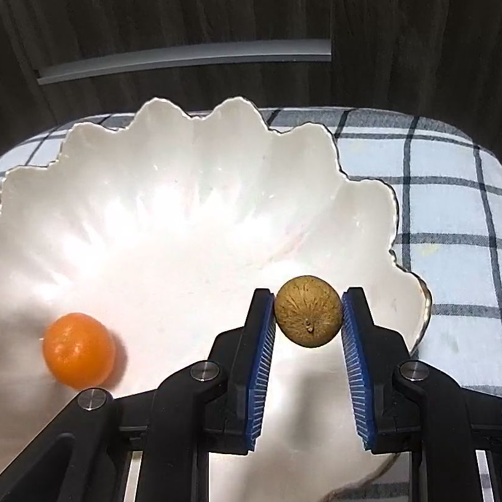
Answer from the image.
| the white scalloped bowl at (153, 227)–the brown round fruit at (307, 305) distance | 18.7 cm |
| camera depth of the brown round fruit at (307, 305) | 10.8 cm |
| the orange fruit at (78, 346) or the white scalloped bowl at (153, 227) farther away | The white scalloped bowl |
